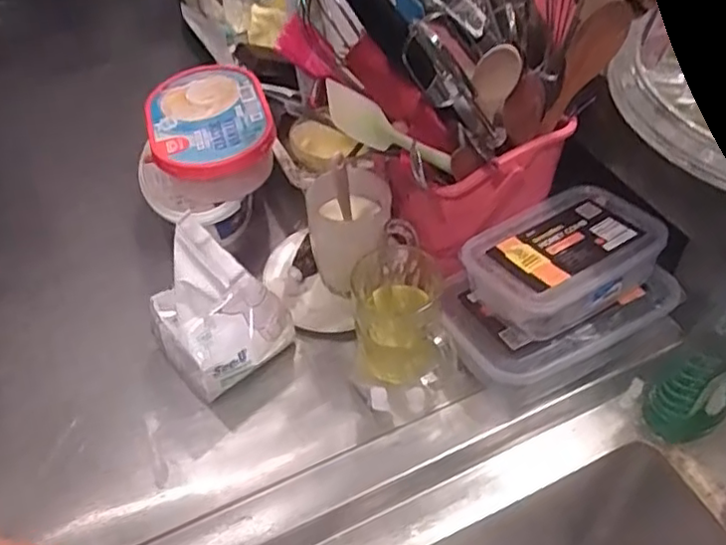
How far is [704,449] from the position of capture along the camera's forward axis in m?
0.527

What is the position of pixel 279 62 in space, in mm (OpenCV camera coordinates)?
(-101, -255, 767)

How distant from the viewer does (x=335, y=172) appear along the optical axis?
48.2 cm

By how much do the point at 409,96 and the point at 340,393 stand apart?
26.7 centimetres

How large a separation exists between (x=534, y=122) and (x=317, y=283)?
0.886ft

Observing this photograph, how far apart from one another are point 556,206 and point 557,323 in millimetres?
130

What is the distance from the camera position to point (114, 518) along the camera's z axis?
513 mm

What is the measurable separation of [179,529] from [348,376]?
0.623 ft

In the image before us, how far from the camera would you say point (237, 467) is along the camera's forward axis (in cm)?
53.5

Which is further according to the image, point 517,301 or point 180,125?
point 180,125

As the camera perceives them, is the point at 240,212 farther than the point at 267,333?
Yes

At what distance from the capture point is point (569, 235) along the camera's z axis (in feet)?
1.833

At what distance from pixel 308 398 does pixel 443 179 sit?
0.759 ft

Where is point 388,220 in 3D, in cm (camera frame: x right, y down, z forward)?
(2.3, -4.8, 58.0)

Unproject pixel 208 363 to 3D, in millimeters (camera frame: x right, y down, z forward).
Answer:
(-130, 76, 531)

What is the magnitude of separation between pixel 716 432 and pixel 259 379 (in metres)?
0.404

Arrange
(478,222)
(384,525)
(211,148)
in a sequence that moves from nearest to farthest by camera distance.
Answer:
(384,525), (478,222), (211,148)

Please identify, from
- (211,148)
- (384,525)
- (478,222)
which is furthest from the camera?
(211,148)

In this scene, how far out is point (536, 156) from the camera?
53.7 centimetres

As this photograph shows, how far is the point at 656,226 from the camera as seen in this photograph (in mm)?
548

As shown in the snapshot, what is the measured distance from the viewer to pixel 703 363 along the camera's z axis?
0.468m

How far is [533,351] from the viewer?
530mm

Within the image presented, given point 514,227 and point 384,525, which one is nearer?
point 384,525
